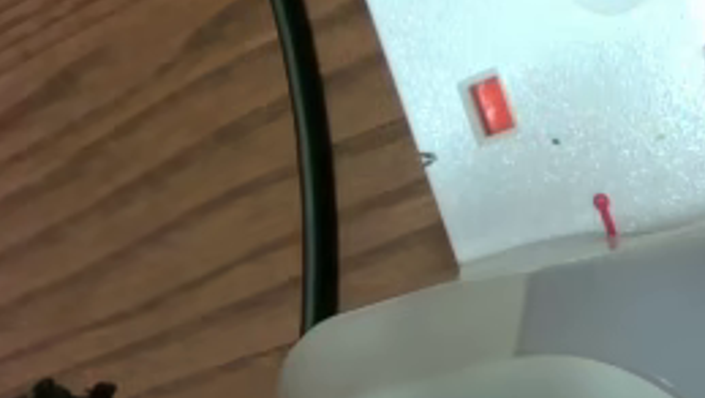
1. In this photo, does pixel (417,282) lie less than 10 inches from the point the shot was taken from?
yes
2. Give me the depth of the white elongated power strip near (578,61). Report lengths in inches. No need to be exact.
I'd say 4 inches.
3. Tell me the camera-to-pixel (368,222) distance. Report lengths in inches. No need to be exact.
I'd say 6 inches.
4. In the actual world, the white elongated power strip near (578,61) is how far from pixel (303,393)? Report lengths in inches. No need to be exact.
Roughly 2 inches in a straight line.
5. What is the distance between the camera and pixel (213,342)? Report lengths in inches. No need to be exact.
Close to 7 inches.
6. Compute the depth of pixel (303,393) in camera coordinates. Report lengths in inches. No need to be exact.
Approximately 4 inches.
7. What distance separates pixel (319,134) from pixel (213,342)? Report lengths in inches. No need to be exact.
I'd say 2 inches.
